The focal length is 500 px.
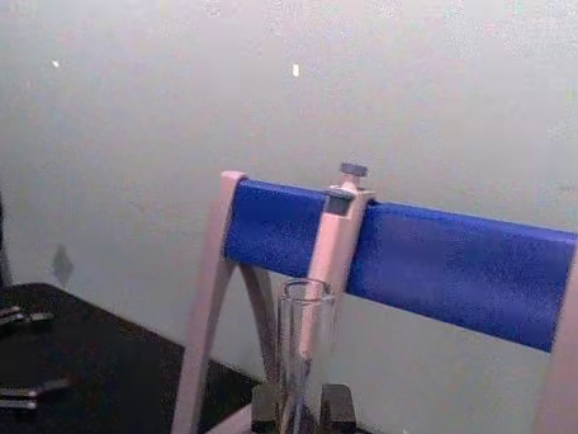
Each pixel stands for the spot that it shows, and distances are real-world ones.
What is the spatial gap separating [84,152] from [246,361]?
0.392 m

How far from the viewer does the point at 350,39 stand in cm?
45.6

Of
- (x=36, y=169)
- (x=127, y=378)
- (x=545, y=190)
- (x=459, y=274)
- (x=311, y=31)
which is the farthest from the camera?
(x=36, y=169)

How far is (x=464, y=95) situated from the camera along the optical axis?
406 millimetres

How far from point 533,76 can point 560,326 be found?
0.197m

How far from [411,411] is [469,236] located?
0.833 feet

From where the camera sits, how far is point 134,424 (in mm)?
506

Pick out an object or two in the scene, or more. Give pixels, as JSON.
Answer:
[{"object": "test tube", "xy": [306, 362]}]

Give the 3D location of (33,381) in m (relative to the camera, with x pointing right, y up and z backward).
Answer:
(-0.307, -0.197, -0.581)

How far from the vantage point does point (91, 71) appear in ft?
2.260

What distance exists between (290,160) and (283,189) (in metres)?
0.126

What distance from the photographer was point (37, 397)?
0.365 meters

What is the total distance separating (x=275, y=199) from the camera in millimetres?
399

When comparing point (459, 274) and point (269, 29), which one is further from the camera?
point (269, 29)

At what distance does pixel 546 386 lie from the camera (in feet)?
0.889

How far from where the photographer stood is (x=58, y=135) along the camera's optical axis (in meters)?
0.768

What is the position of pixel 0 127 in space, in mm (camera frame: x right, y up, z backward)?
(-509, 158, -872)

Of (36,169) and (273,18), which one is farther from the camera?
(36,169)
